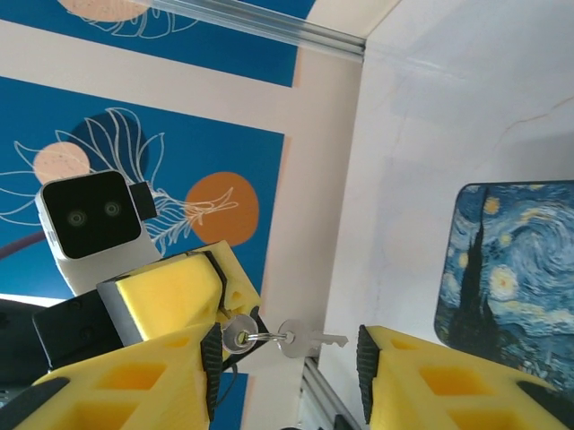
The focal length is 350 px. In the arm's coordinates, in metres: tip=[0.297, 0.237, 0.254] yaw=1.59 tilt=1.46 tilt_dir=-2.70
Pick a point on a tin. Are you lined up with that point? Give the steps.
Tin: at (511, 260)
Spot straight below the gripper: right of the picture
Gap right in the picture ≈ -0.059 m
Gap up in the picture ≈ 0.087 m
Picture right, in the arm's axes = (cos(yaw), sin(yaw)) = (cos(1.59), sin(1.59)) = (-0.019, 1.000)
Picture up, in the arm's axes = (-sin(yaw), cos(yaw)) = (-1.000, -0.019)
Move = gap right × picture right + gap up × picture up = -0.059 × (-0.019, 1.000) + 0.087 × (-1.000, -0.019) = (-0.086, -0.061) m
Goal = tip + move = (0.297, 0.237) + (-0.086, -0.061) = (0.211, 0.176) m
Distance to move = √((-0.086)² + (-0.061)²) = 0.105 m
Lined up (within 0.02 m)? 0.105 ≥ 0.02, so no
